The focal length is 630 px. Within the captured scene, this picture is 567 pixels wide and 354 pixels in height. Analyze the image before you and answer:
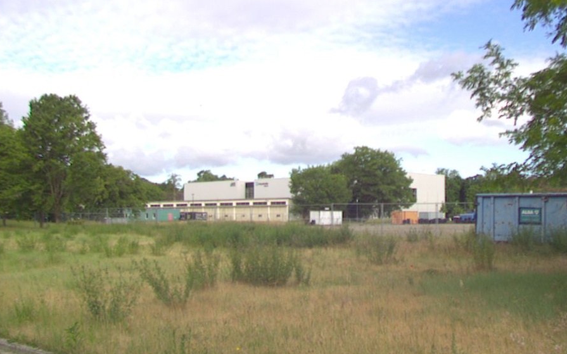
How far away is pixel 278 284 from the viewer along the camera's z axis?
12149 millimetres

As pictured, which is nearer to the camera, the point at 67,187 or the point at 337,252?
the point at 337,252

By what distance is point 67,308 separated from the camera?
32.6 ft

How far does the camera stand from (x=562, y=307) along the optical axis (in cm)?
801

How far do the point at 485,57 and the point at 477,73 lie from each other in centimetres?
82

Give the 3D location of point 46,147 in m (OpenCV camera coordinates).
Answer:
(-20.49, -2.43, 55.29)

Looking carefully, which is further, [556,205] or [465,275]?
[556,205]

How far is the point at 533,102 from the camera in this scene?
9.40 meters

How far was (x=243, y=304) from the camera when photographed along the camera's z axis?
9885 mm

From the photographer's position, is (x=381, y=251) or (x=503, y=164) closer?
(x=503, y=164)

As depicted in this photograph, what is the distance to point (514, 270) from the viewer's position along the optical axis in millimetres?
13238

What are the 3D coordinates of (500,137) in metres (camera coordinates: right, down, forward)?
(2.97, -0.52, 8.58)

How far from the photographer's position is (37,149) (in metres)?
51.6

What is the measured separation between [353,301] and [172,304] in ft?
9.44

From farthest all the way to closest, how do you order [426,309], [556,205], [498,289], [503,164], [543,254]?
[556,205], [543,254], [498,289], [426,309], [503,164]

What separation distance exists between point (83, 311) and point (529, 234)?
1264 cm

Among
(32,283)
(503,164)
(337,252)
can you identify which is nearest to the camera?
(503,164)

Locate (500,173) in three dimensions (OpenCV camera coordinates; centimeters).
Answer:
(289, -4, 837)

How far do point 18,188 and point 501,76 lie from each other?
48.9 meters

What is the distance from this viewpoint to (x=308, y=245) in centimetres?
2124

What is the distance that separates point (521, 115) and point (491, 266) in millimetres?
4632

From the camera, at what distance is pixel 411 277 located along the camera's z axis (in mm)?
12689

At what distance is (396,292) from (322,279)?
3153 mm
